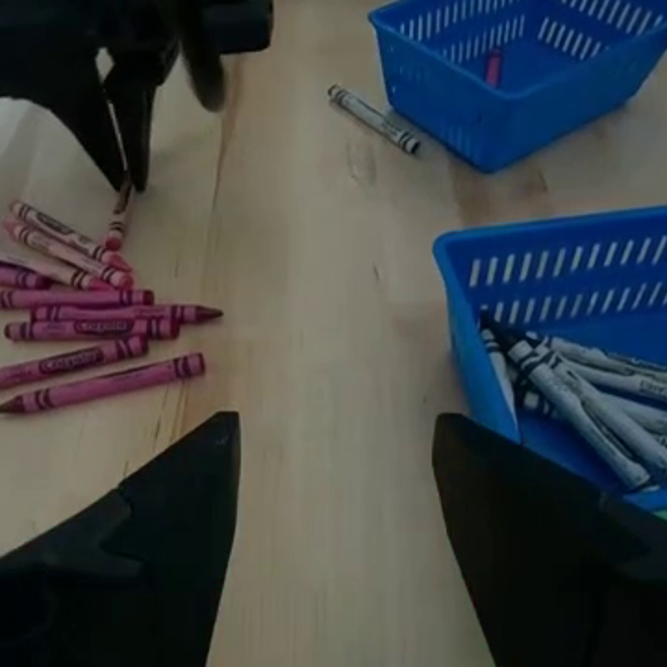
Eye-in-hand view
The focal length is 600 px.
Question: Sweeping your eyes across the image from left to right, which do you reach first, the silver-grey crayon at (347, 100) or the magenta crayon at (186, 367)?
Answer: The magenta crayon

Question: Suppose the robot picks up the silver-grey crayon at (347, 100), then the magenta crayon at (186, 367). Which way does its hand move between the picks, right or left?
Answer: Left

